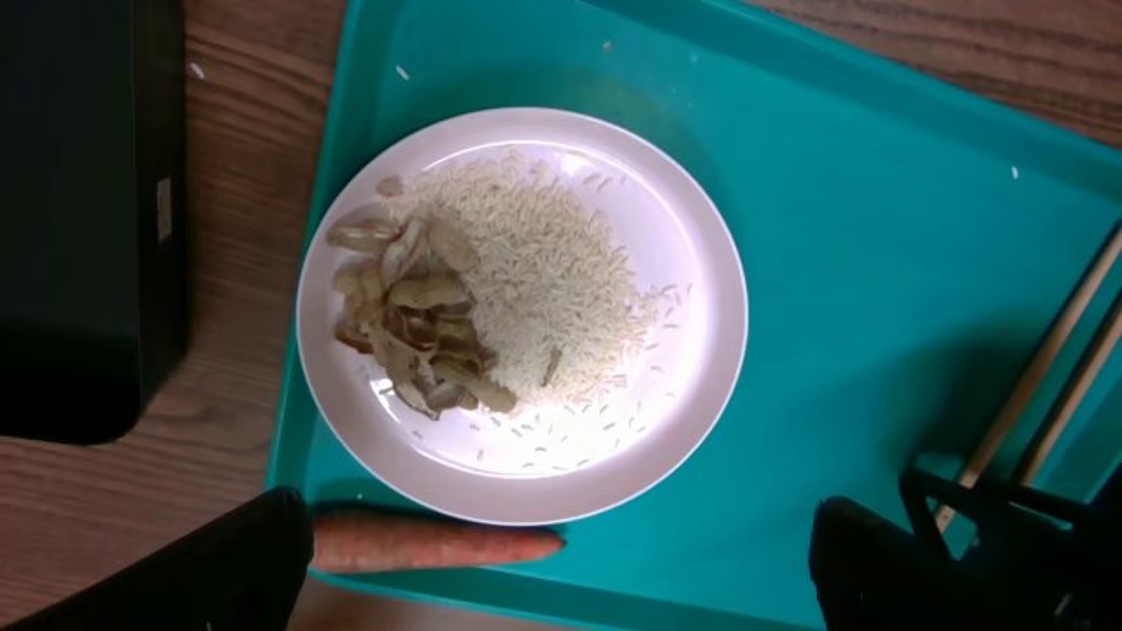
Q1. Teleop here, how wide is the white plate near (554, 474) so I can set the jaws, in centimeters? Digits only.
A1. 18.4

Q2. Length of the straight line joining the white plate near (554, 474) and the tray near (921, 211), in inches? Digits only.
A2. 8.1

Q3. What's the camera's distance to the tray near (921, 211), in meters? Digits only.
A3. 0.251

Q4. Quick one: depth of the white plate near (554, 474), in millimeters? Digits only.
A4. 278

